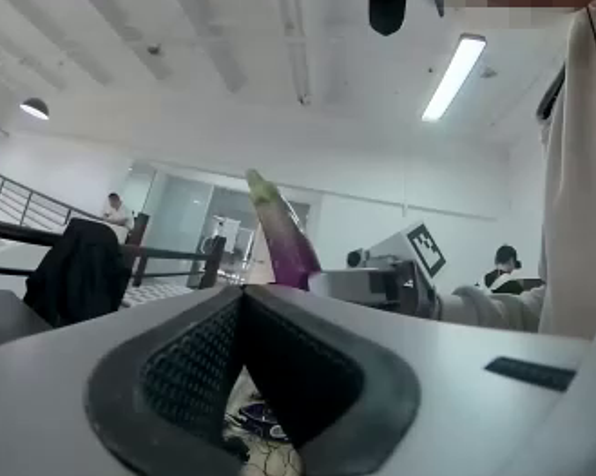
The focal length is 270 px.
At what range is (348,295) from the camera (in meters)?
0.227

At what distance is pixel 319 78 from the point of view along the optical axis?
3.013m

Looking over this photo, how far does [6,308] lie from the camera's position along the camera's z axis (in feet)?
2.342

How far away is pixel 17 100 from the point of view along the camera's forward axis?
3.801 metres

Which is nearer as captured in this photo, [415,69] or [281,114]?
[415,69]

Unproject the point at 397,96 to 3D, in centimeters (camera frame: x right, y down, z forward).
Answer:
(131.2, -167.1, 308.4)

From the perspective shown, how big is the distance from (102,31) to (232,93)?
2.241m

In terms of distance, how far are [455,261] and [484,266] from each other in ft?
1.251

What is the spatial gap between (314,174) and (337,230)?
2.621 feet

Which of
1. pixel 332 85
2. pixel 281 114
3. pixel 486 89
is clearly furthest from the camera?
pixel 281 114

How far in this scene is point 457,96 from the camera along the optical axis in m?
2.757

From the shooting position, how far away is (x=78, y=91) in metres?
3.985

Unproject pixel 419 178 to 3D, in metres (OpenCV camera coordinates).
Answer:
(1.562, -0.691, 3.407)

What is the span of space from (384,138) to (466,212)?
4.591ft

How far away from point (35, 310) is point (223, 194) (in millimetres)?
4595

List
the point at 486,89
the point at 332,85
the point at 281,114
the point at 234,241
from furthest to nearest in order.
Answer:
the point at 234,241, the point at 281,114, the point at 332,85, the point at 486,89

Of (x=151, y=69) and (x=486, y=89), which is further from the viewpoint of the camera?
(x=151, y=69)

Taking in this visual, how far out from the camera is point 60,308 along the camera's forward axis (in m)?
0.932

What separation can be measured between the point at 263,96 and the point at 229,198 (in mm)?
2193

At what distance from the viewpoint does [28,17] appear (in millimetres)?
1830

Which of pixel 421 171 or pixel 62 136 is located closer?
pixel 421 171

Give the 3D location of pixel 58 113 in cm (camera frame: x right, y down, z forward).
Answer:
(-523.5, -244.3, 414.7)

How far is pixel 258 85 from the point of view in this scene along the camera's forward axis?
11.652 ft
